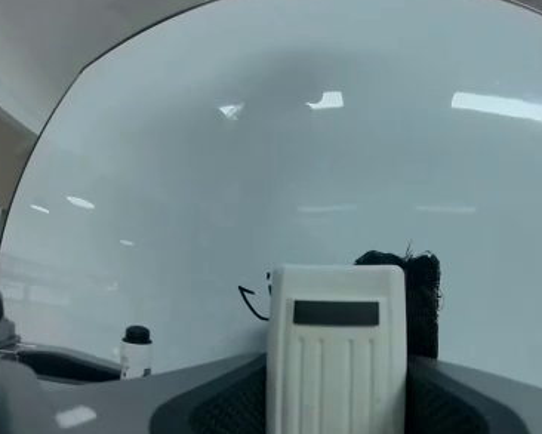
Out of the eraser seen at (333, 391) and point (477, 83), which one is the farther away?
=> point (477, 83)
depth from camera for point (416, 227)
Use cm. Just the number.
=> 11.8
Need to know the nearer one: point (338, 416) or point (421, 86).
=> point (338, 416)
Check whether point (359, 317) lies at a greater depth than point (434, 219).
=> no
What depth would a depth sensor at the camera report for point (251, 414) (cm)? Just the number.
=> 6.5
